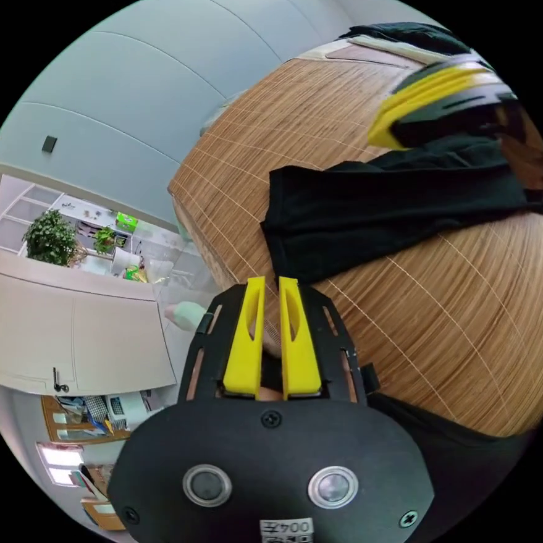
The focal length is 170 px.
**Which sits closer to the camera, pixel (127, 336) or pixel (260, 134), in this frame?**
pixel (260, 134)

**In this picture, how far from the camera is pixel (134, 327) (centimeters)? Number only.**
154

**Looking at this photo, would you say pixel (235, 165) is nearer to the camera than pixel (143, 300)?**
yes

